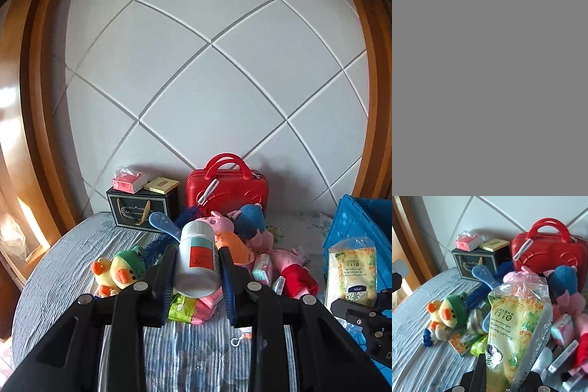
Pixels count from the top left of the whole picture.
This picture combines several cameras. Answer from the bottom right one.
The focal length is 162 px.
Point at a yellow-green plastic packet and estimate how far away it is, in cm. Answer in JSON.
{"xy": [517, 328], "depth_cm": 9.2}
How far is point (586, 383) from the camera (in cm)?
36.7
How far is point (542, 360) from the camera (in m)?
0.408
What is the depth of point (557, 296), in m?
0.453
